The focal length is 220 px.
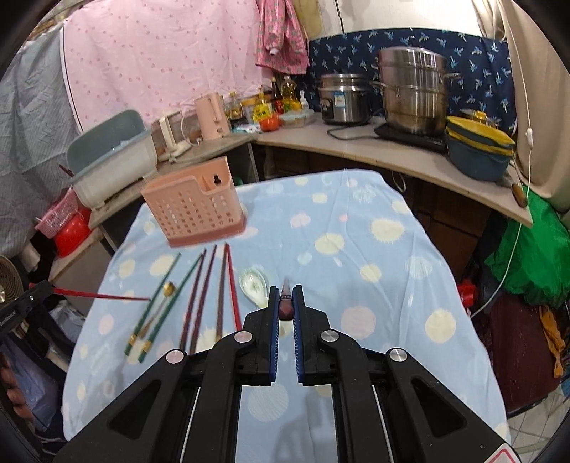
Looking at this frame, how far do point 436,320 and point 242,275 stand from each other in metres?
0.301

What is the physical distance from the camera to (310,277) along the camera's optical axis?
328mm

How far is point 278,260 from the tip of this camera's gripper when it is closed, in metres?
0.240

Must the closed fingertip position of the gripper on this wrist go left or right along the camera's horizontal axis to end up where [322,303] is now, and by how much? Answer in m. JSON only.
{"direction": "right", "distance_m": 0.048}

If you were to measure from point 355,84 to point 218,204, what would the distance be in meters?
0.849

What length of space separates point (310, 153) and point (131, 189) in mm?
743

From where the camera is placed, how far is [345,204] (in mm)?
444

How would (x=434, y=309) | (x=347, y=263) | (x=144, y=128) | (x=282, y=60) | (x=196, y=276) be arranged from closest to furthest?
(x=434, y=309) < (x=347, y=263) < (x=196, y=276) < (x=144, y=128) < (x=282, y=60)

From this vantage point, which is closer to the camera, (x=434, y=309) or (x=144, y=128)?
(x=434, y=309)

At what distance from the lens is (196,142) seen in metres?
1.032

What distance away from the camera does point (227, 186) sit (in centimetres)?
38.5

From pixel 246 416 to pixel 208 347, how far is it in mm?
111

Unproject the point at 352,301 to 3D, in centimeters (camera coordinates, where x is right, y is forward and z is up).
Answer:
(8.9, 28.1, -8.4)

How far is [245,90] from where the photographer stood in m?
1.145

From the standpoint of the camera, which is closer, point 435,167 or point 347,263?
point 347,263

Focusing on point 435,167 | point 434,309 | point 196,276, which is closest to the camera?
point 434,309

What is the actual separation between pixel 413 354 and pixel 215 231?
404 millimetres

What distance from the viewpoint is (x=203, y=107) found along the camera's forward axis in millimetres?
891

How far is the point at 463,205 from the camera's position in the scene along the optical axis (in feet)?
1.707

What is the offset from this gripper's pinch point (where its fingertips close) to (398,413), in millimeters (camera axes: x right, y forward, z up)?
(30, -88, -12)

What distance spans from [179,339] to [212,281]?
11.6 cm

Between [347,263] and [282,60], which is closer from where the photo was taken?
[347,263]

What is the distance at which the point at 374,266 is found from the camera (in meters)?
0.315

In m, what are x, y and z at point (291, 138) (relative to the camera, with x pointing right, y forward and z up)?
(0.019, 0.858, 0.426)

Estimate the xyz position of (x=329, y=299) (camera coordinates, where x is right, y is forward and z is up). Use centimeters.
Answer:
(5.9, 29.2, -8.2)

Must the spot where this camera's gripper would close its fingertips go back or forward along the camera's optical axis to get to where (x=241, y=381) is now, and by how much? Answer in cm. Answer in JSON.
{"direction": "back", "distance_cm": 6.9}

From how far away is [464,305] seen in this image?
1.789 ft
